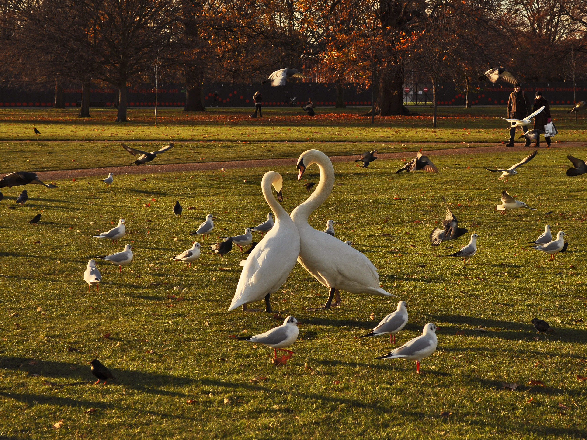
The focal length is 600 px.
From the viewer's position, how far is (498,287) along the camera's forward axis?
24.2 feet

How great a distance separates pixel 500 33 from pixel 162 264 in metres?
37.2

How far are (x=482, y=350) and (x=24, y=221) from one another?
9.33 metres

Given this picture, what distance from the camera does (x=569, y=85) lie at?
229ft

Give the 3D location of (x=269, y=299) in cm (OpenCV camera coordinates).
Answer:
(-27, 89, 677)

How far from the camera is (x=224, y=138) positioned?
28.1 m

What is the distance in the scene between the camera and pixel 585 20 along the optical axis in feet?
219

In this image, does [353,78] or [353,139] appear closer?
[353,139]

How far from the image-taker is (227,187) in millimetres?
15359

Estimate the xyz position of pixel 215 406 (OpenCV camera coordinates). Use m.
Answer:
(-0.58, 1.40, 4.55)

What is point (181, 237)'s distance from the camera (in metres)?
10.3

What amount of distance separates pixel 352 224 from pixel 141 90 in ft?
230

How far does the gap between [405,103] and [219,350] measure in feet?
233

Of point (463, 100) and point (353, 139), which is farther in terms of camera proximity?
point (463, 100)

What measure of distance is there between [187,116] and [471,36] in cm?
2339

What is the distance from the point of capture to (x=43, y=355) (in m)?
5.49

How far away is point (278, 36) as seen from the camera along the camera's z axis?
46.8 m

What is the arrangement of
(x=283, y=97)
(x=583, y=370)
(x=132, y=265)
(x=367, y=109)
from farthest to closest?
(x=283, y=97) > (x=367, y=109) > (x=132, y=265) > (x=583, y=370)

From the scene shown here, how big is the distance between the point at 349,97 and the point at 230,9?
3109 cm

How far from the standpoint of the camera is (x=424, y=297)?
702cm

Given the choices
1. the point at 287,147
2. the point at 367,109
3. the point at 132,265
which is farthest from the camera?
the point at 367,109

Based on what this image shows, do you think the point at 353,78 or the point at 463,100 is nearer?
the point at 353,78

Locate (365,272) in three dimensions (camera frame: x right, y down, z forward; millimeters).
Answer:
(752, 542, 6245)
